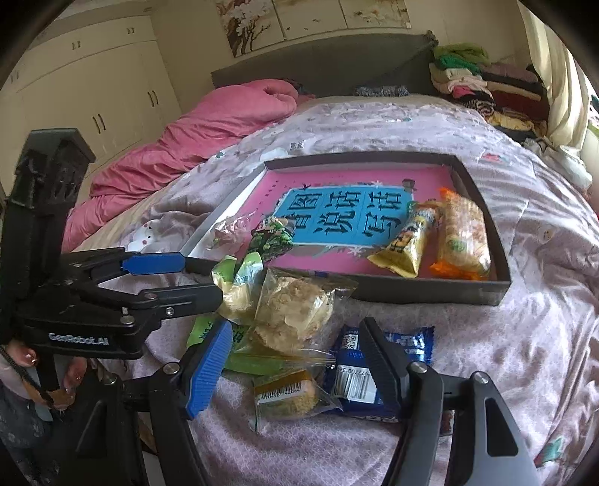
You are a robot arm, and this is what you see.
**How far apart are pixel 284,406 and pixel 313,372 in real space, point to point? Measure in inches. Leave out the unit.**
1.3

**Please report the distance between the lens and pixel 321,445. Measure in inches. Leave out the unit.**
4.0

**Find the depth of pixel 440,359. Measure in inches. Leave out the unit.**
4.7

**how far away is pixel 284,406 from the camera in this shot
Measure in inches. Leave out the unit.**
4.3

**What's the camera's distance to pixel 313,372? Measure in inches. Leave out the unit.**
5.2

